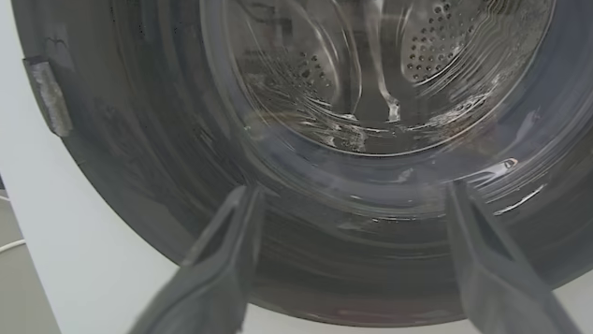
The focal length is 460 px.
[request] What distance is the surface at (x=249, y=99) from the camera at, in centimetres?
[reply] 35.4 cm or so.
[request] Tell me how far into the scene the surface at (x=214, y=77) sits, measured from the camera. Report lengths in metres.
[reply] Around 0.331 m.
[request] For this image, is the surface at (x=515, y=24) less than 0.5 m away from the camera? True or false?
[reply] True.
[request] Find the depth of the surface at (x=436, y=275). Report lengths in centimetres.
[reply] 37.1 cm.
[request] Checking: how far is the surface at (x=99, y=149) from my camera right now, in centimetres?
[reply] Close to 31.2 cm.
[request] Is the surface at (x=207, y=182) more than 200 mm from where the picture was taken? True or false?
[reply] True.
